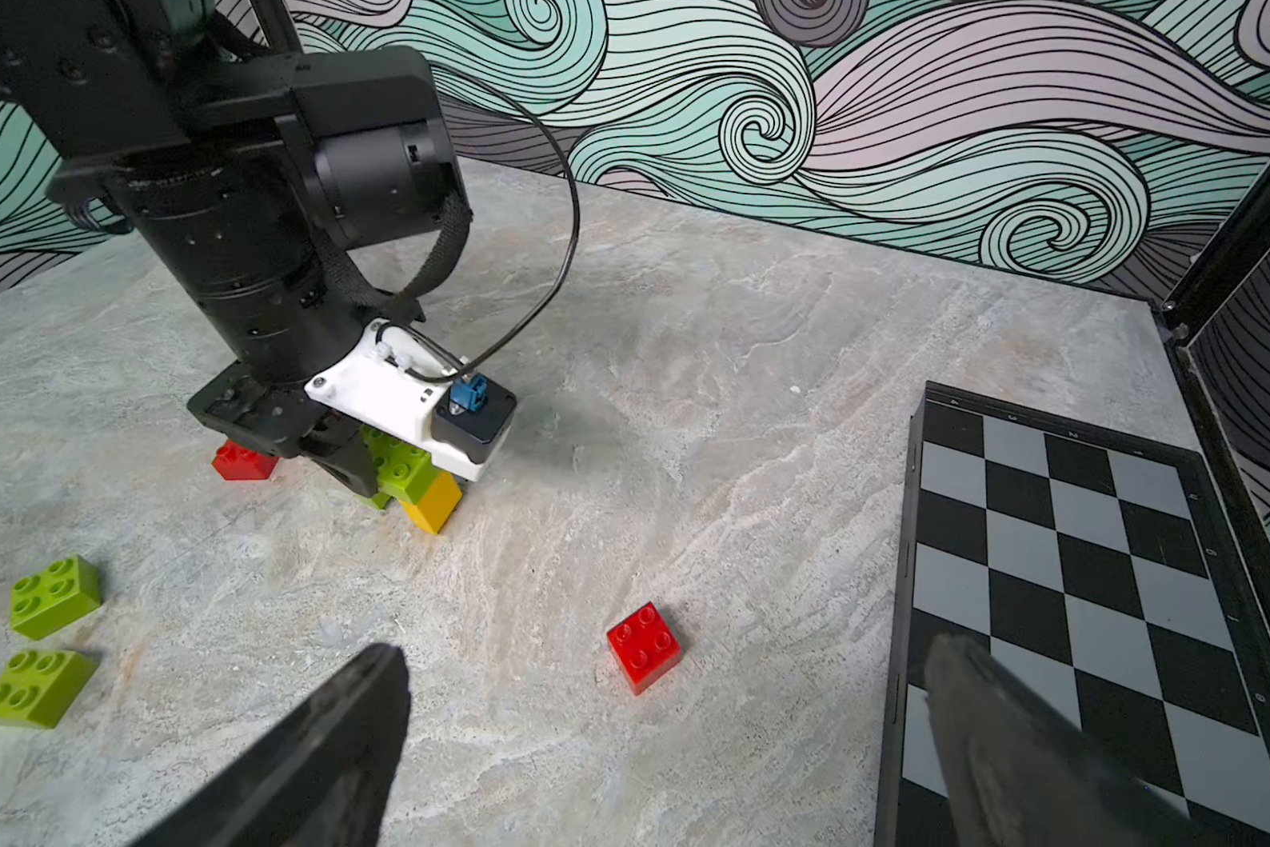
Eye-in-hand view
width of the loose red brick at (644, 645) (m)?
0.031
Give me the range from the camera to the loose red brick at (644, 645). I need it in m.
0.304
